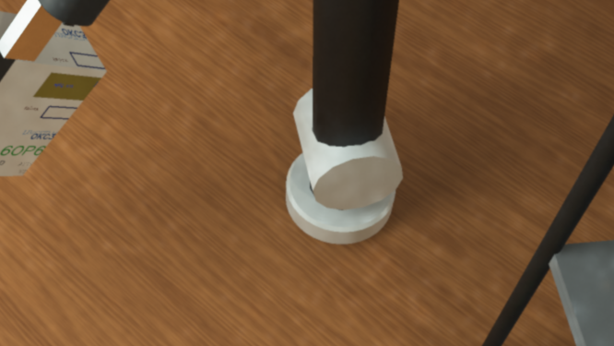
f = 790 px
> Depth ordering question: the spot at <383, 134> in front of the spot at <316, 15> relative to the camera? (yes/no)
No.
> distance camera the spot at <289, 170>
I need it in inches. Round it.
About 37 inches from the camera.
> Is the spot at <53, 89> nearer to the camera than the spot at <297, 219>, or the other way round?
Pretty sure it's the spot at <53, 89>.
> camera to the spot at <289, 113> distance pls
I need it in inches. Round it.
Its depth is about 40 inches.
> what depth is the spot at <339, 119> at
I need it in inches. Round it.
Approximately 30 inches.
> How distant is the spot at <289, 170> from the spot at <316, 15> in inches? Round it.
Around 11 inches.
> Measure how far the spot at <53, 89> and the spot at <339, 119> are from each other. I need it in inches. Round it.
Around 11 inches, point to point.
